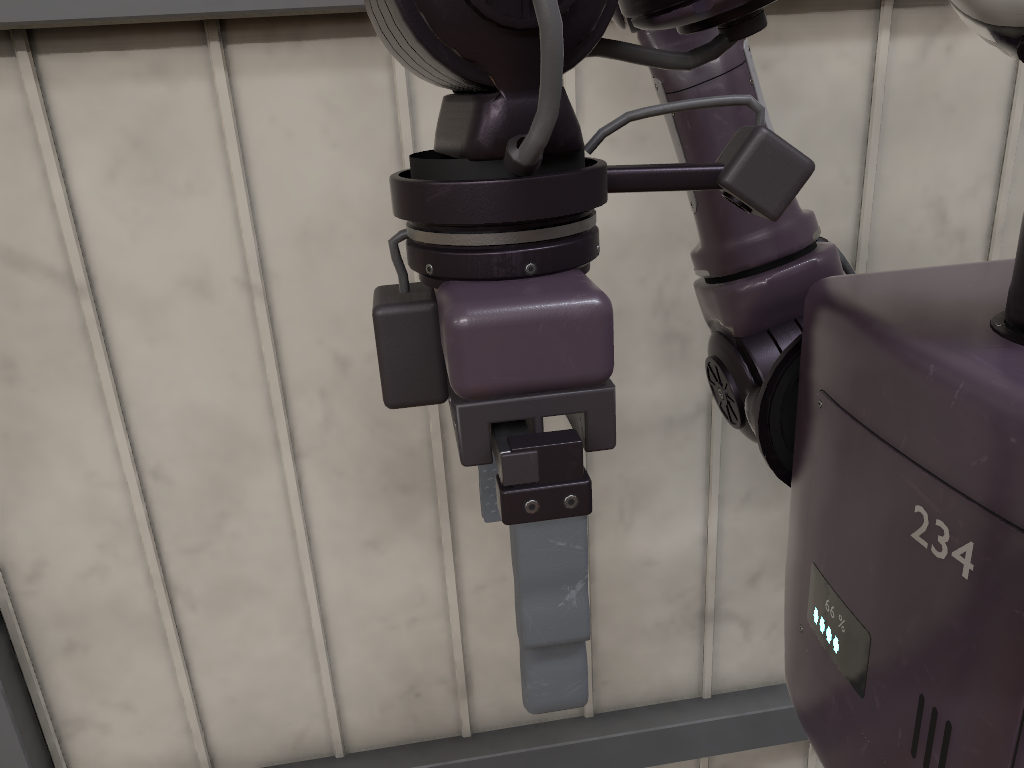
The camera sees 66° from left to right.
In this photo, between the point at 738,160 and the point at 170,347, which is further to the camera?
the point at 170,347

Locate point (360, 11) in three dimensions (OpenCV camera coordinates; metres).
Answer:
(-0.127, -0.312, 0.664)

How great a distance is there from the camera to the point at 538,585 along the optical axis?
229 millimetres

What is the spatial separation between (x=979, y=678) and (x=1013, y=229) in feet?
2.241

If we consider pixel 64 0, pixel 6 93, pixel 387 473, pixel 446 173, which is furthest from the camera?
pixel 387 473

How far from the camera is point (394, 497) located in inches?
32.70

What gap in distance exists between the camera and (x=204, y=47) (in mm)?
661

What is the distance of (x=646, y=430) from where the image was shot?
84.8 centimetres

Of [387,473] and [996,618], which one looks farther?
[387,473]

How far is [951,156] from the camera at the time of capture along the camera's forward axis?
79.3cm

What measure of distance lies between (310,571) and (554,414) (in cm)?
67.9

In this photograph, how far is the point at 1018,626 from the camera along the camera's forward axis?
0.946ft

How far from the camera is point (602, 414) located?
229mm

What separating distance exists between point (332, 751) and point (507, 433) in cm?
84.7

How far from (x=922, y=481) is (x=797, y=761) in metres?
0.885

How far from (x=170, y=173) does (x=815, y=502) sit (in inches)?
23.07

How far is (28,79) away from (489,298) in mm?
618

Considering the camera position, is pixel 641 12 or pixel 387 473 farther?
pixel 387 473

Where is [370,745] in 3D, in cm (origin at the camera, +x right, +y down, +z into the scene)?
(-16.7, 42.8, 93.7)

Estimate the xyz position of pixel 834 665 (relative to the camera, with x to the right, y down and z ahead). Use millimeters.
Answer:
(171, 150, 421)

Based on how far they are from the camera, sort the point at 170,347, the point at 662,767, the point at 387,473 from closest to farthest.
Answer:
the point at 170,347
the point at 387,473
the point at 662,767

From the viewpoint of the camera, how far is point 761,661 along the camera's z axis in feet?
3.227

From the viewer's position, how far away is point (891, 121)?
77.2 cm
